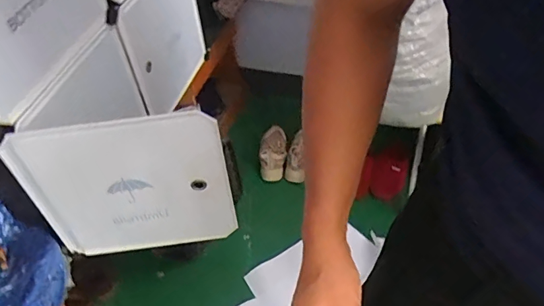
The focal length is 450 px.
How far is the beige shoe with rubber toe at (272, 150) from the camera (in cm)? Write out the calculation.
Endpoints: (273, 125), (272, 182)
Actual size: about 22.1 cm
Size in the image = sqrt((273 - 272)^2 + (182 - 125)^2) = 57 px
Distance from the camera = focal length * actual size / size in the image = 450 * 22.1 / 57 = 174.5 cm
